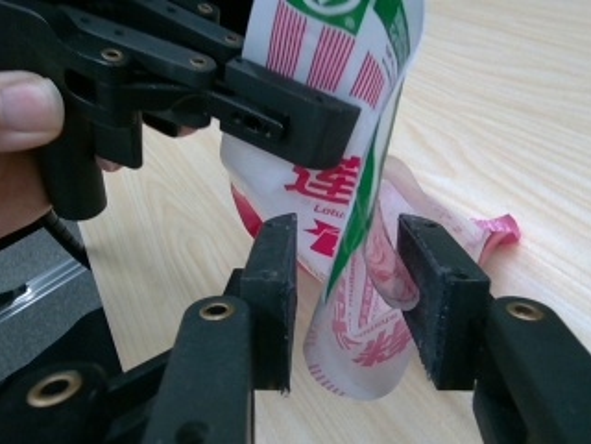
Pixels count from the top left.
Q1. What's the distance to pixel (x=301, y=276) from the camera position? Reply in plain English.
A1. The camera sees pixel (x=301, y=276) at a depth of 9.7 inches.

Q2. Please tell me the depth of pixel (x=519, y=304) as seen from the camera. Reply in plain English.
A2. Looking through the camera, pixel (x=519, y=304) is about 2.8 inches away.

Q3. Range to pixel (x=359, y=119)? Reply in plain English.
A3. The distance from the camera to pixel (x=359, y=119) is 4.6 inches.

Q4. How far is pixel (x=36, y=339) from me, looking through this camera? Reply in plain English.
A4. Pixel (x=36, y=339) lies at roughly 46.1 inches from the camera.

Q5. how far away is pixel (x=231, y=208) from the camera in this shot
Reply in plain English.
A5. The camera is separated from pixel (x=231, y=208) by 12.0 inches.

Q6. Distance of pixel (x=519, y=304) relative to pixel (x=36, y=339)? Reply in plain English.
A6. The segment joining pixel (x=36, y=339) and pixel (x=519, y=304) has a length of 54.5 inches.

